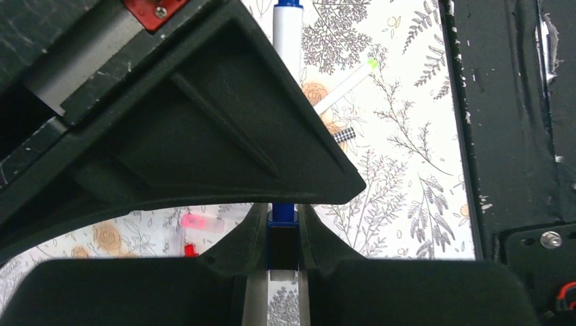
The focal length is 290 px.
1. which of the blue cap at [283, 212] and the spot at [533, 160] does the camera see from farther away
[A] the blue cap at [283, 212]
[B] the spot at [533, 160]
B
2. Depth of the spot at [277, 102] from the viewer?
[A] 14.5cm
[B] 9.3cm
B
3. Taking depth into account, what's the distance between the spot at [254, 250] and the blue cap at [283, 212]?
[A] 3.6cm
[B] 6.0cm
A
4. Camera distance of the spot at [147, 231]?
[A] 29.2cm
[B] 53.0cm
A
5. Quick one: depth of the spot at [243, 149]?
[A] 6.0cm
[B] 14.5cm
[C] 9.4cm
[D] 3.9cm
C
